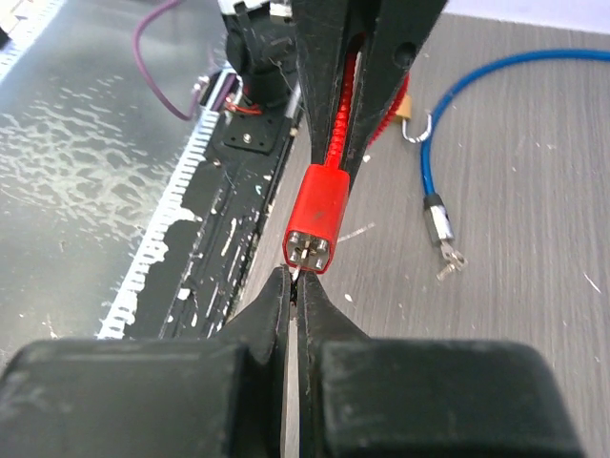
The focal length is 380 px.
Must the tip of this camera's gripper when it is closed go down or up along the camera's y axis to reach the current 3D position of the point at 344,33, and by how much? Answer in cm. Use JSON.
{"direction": "up", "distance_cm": 9.1}

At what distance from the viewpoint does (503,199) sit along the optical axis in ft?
1.502

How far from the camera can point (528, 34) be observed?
1.900ft

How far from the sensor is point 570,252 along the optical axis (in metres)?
0.425

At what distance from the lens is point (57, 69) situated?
58.3 centimetres

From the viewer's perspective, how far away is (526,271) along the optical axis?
41.8 centimetres

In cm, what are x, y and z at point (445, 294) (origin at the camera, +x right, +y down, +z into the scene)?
(16.0, 6.7, 41.1)

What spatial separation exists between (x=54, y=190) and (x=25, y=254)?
0.090 metres

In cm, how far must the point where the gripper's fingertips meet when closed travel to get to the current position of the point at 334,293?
27.5

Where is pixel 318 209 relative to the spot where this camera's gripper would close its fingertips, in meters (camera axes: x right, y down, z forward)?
(0.009, -0.026, -0.017)

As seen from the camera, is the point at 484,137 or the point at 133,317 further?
the point at 484,137

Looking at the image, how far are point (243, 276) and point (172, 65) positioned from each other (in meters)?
0.368

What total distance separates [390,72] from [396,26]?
17 mm

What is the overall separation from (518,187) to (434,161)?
0.108 metres

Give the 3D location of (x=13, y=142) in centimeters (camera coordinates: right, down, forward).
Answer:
(-40.4, -12.8, 52.3)

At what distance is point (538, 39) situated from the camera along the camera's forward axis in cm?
57.4

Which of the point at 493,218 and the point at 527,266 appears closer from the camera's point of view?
the point at 527,266

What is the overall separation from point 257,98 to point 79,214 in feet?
0.900

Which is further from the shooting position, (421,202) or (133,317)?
(421,202)

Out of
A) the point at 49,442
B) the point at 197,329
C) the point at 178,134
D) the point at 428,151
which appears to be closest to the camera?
the point at 49,442

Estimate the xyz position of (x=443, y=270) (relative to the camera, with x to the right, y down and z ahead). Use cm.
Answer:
(16.3, 4.2, 42.2)

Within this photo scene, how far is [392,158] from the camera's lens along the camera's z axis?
49.0 cm

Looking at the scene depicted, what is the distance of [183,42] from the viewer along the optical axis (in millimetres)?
599

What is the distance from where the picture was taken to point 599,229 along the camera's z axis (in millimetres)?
436

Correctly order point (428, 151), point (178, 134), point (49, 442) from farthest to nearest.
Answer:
point (178, 134) → point (428, 151) → point (49, 442)

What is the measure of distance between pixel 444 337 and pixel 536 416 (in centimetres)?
39.6

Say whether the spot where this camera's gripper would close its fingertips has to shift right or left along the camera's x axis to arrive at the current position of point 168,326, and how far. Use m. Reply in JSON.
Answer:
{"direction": "left", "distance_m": 0.141}
